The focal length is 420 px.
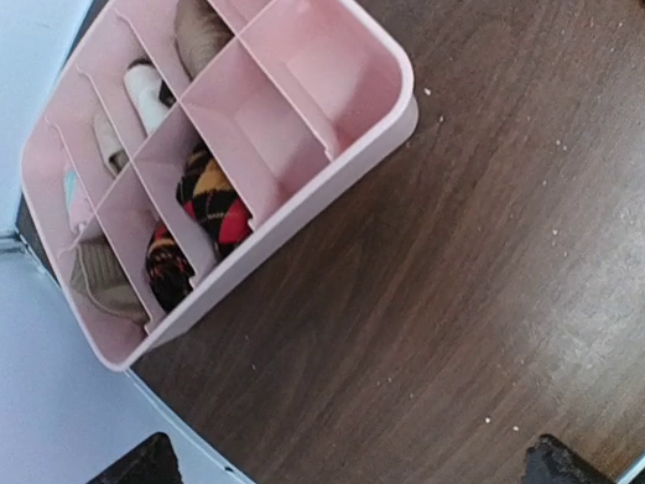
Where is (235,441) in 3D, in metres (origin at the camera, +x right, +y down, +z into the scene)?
(-0.083, 0.185, 0.354)

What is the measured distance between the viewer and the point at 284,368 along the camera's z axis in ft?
1.069

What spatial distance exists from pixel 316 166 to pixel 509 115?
0.138m

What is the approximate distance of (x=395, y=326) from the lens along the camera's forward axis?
11.33 inches

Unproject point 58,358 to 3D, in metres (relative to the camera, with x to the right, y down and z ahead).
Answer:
(-0.317, 0.136, 0.420)

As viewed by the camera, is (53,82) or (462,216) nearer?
(462,216)

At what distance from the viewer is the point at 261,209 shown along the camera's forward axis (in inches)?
9.90

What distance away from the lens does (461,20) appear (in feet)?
0.825

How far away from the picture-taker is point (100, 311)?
30.8cm

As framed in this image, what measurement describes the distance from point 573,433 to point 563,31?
11.22 inches

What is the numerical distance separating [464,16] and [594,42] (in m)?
0.093

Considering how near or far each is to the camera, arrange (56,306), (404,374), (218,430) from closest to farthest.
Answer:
(404,374)
(218,430)
(56,306)

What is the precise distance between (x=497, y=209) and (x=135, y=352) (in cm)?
26.9

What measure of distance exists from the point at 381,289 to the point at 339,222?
2.21 inches

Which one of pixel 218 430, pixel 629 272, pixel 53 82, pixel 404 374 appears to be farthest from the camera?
pixel 53 82

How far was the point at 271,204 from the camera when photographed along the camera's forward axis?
26.8 centimetres

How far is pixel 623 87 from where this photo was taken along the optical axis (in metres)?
0.213

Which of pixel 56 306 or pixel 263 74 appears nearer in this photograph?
pixel 263 74

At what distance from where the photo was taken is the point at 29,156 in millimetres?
326

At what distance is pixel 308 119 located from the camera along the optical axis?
0.232m

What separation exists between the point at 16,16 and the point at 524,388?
2.036 ft

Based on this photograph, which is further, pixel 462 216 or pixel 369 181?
pixel 369 181

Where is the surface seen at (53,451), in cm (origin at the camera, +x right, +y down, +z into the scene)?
(-27.0, 20.4, 32.0)
